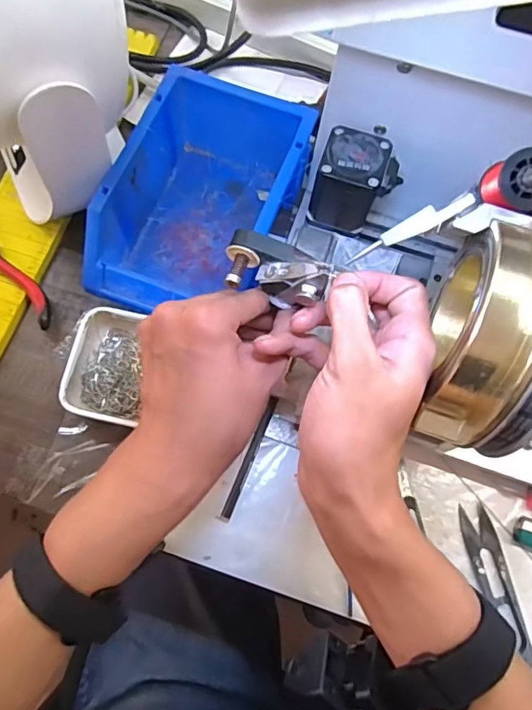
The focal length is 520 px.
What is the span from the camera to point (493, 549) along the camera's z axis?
37.8 centimetres

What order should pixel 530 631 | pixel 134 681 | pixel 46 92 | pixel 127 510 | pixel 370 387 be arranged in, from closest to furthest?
pixel 370 387 → pixel 127 510 → pixel 46 92 → pixel 530 631 → pixel 134 681

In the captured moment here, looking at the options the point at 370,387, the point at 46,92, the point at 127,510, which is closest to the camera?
the point at 370,387

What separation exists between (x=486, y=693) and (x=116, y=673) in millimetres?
343

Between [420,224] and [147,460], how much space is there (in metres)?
0.183

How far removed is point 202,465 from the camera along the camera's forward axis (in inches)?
10.78

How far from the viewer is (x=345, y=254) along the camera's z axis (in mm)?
390

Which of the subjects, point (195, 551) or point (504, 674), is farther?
point (195, 551)

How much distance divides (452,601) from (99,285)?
301mm

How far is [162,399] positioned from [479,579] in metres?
0.258

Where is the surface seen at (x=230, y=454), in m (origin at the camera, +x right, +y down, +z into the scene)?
(-0.020, 0.054, 0.281)

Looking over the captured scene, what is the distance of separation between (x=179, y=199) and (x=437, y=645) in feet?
1.219

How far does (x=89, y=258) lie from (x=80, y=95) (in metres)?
0.107

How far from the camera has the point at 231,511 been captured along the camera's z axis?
0.375 m

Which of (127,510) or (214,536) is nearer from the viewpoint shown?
(127,510)

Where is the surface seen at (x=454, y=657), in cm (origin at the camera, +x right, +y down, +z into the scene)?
(8.4, 13.6, 24.0)

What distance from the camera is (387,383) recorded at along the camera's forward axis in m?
0.238

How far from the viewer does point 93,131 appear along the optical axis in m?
0.340

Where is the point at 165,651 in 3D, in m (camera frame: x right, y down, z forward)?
(-0.088, 0.259, 0.453)

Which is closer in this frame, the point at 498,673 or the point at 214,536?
the point at 498,673

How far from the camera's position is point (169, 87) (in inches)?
15.44

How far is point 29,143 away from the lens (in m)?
0.322

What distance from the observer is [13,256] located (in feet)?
1.368
